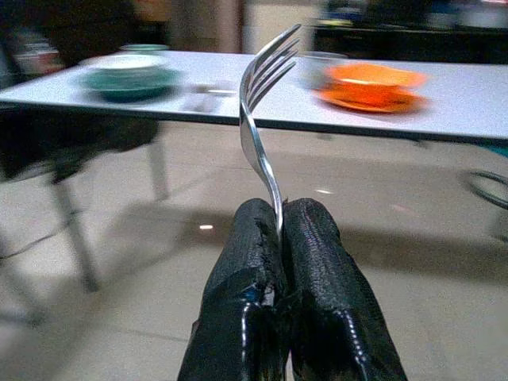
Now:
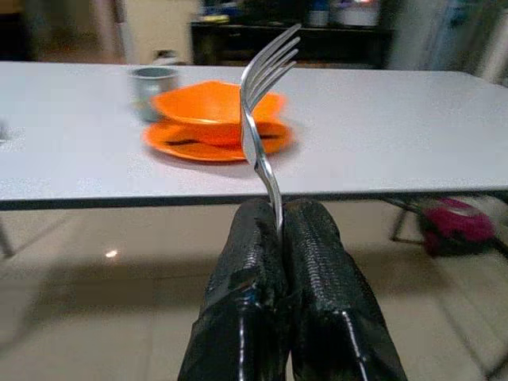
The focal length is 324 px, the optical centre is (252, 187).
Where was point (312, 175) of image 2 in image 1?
[445, 125]
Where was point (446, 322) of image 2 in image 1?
out of view
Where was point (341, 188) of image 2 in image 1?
[469, 134]
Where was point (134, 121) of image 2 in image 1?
[305, 88]
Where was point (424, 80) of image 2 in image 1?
out of view
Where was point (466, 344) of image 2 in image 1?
out of view
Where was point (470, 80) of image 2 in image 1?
out of view
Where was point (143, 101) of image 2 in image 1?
[314, 74]
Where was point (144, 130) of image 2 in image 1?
[315, 93]
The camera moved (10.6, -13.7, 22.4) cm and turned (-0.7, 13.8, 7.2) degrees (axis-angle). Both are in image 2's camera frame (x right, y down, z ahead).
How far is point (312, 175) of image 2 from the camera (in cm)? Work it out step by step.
In image 1: (445, 125)
Lens distortion: small
Corrected for the turn = (445, 125) rotated by (0.7, -13.8, -7.2) degrees = (343, 110)
Parallax in y = 110 − 175 = -65 px
Pixels from centre = 110 − 187 = -77 px
Depth = (focal length × move down − pixels from centre × move ahead) ÷ parallax = (324 × (-13.7) − (-77) × 22.4) ÷ (-65) = (-4438.8 − (-1724.8)) ÷ (-65) = -2714 ÷ (-65) = 41.8 cm
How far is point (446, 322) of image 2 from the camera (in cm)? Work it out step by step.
In image 1: out of view, so can't triangulate
Depth ≈ 100.0 cm
